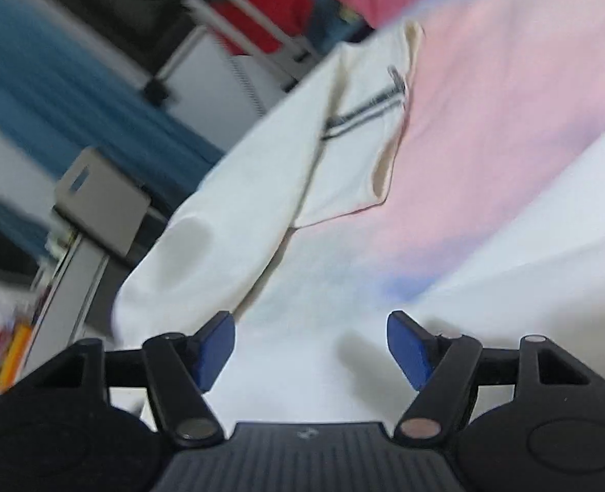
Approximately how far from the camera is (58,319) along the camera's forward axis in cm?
118.8

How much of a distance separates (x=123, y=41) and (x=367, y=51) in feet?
5.439

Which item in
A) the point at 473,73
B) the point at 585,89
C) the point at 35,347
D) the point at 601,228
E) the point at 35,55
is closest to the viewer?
the point at 601,228

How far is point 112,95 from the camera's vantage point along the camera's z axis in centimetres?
155.0

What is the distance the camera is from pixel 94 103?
158.5 centimetres

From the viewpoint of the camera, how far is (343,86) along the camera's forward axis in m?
0.470

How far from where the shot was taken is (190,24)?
4.950 ft

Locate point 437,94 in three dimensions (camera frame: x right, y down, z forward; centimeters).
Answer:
(12.6, -14.2, 32.5)

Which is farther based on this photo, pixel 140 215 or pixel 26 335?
pixel 140 215

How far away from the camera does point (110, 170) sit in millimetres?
1401

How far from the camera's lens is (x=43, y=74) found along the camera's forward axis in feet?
4.737

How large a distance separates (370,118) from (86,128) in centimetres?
184.7

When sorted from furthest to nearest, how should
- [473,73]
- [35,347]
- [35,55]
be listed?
[35,55], [35,347], [473,73]

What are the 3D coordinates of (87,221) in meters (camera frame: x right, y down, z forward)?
(-0.781, -0.083, 1.231)

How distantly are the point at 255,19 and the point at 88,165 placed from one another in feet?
2.729

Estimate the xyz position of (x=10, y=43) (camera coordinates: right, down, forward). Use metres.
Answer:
(-1.476, -0.994, 1.293)

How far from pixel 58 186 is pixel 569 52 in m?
1.438

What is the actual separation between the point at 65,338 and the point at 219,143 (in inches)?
47.54

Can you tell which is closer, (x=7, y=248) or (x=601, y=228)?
(x=601, y=228)

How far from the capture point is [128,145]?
176.4 cm

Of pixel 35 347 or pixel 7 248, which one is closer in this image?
pixel 35 347

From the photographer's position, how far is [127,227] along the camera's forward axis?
1.389 meters

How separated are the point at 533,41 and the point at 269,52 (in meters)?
1.118
